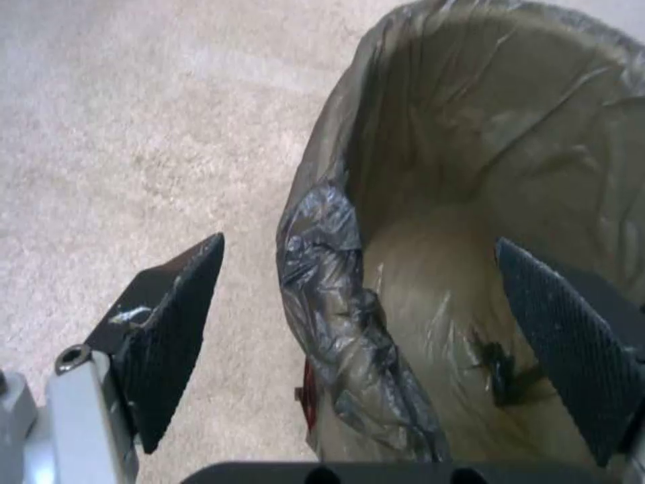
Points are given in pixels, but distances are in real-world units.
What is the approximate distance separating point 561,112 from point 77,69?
1.775ft

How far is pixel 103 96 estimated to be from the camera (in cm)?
42.2

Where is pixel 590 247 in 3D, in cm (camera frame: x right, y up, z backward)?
(20.0, -0.2, -24.3)

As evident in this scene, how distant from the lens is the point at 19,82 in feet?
1.366

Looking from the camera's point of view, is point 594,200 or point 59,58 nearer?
point 594,200

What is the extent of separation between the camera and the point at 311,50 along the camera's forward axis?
0.507 m

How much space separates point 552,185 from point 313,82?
1.090 ft

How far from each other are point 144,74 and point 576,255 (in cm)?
51.1

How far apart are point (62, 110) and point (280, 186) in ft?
0.949

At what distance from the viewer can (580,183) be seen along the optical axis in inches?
9.15

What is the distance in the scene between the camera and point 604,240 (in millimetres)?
234

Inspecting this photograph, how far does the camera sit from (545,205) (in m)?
0.257

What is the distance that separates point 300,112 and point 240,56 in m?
0.117

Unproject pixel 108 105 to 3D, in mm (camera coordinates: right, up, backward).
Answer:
(-276, 133, -419)

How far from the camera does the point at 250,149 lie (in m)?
0.420

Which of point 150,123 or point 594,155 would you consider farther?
point 150,123

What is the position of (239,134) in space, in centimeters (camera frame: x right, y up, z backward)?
(-10.8, 10.6, -42.6)

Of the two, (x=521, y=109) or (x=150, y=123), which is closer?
(x=521, y=109)

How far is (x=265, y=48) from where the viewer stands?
1.624 ft

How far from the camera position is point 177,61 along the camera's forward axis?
46.0 centimetres

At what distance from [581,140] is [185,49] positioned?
1.559 feet
